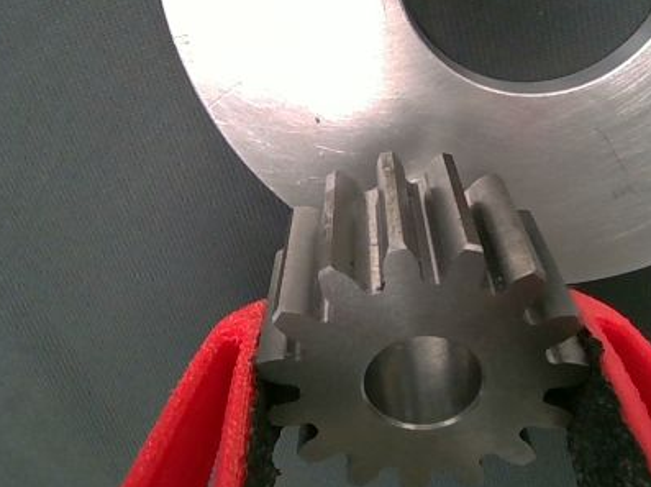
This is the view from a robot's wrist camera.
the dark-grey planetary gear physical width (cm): 4
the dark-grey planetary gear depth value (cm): 8
